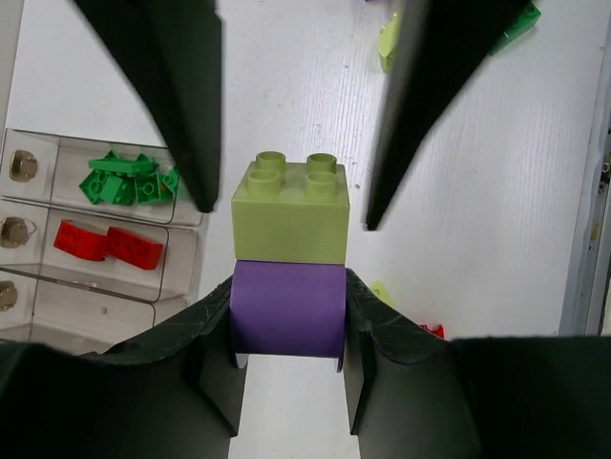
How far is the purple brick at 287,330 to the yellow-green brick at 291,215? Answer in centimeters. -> ~3 cm
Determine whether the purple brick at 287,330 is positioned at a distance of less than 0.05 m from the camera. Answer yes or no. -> no
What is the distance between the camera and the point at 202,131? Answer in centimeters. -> ~10 cm
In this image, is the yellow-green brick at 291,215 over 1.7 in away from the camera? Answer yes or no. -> yes
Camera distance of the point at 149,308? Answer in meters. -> ~0.44 m
